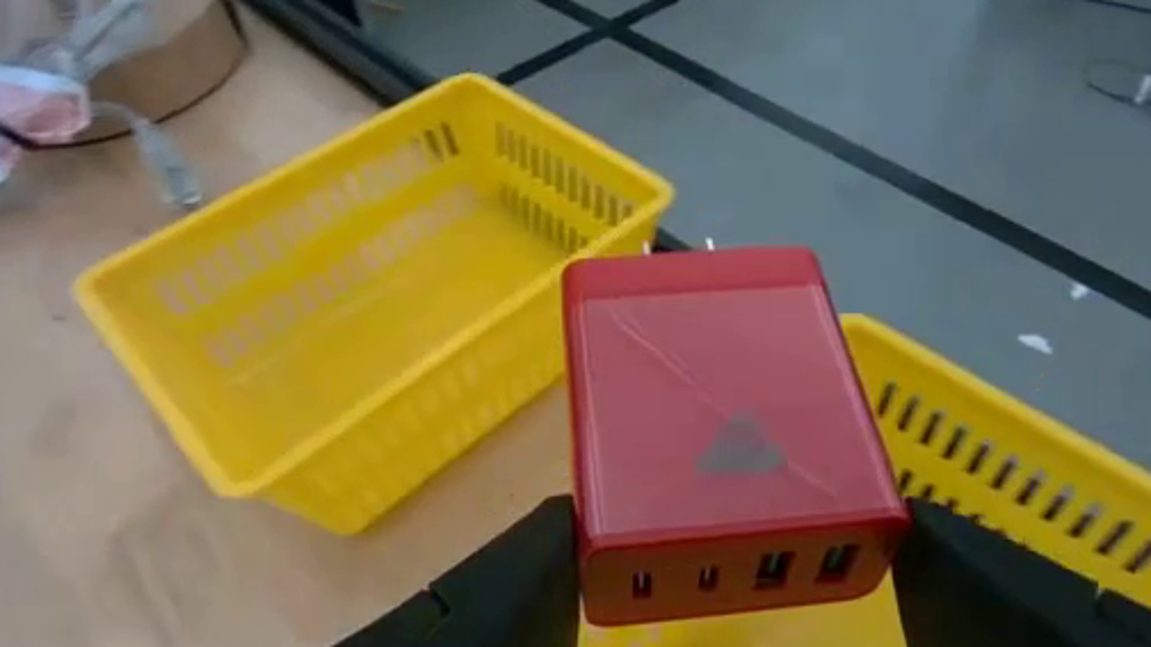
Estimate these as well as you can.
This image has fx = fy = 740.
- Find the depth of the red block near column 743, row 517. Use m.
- around 0.099 m
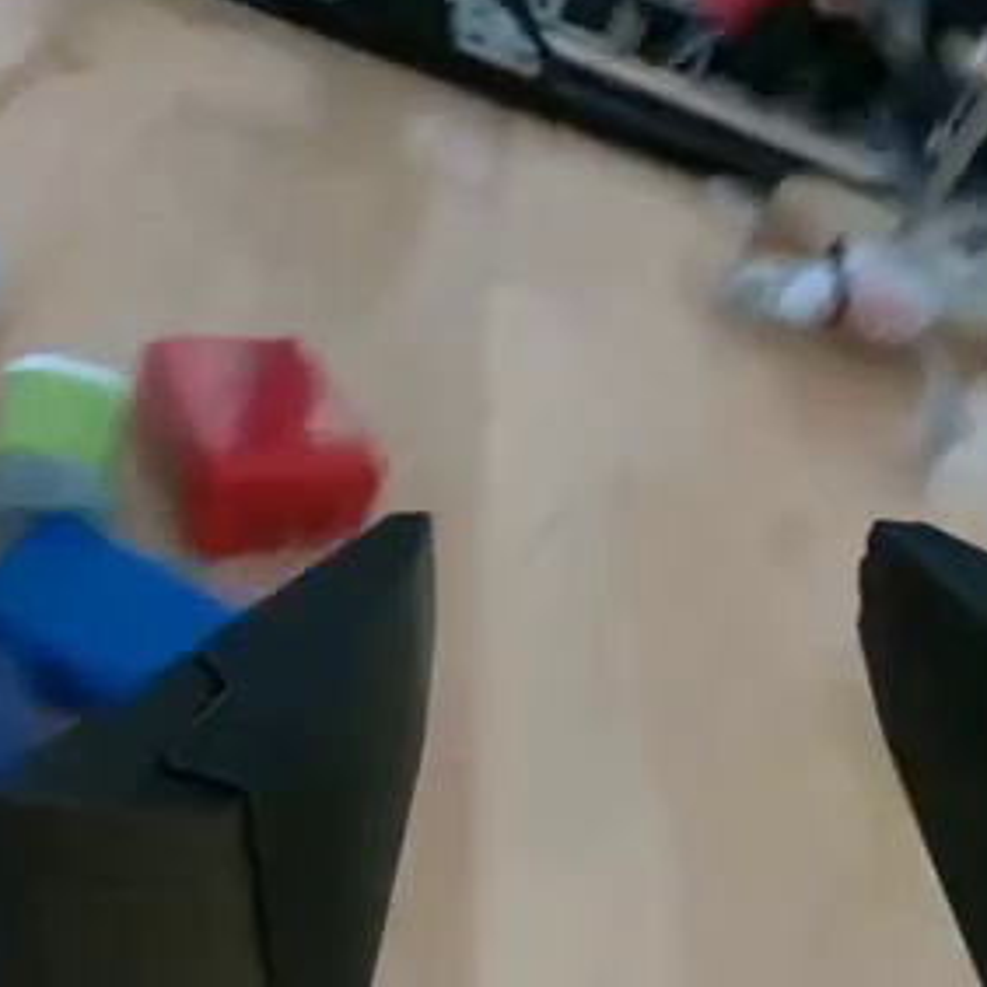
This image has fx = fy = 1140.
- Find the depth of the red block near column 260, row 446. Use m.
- around 0.275 m
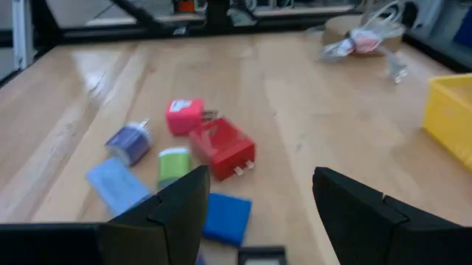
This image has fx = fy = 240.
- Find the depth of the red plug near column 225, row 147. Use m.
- around 0.227 m
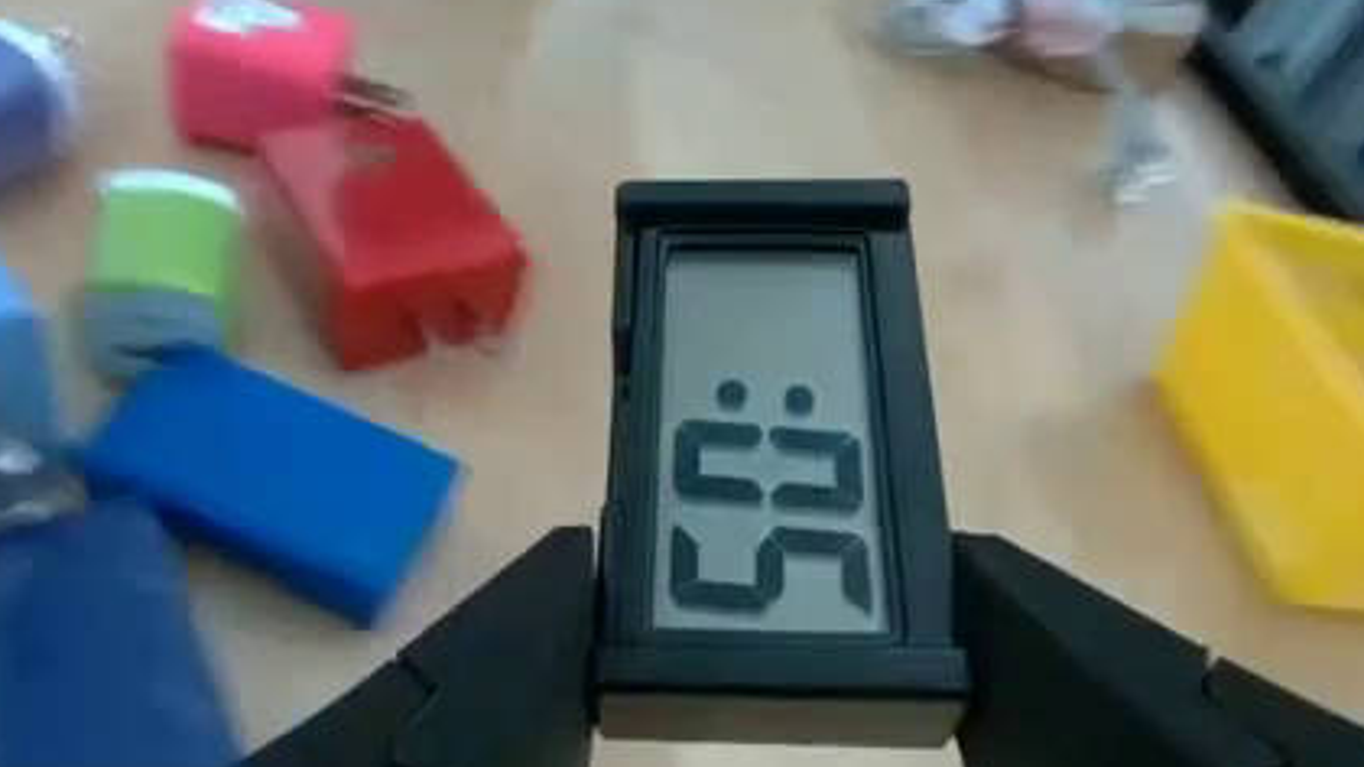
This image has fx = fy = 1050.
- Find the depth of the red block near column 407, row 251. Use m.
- around 0.233 m
